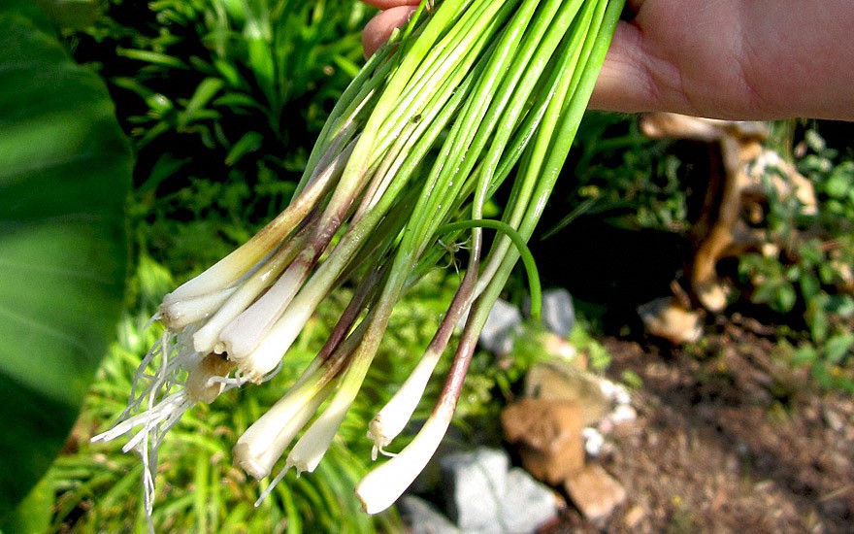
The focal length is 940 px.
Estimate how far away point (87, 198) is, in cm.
63.9
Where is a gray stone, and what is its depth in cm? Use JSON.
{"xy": [501, 328], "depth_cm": 107.3}
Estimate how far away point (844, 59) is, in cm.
60.2
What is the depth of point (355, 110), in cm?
58.6
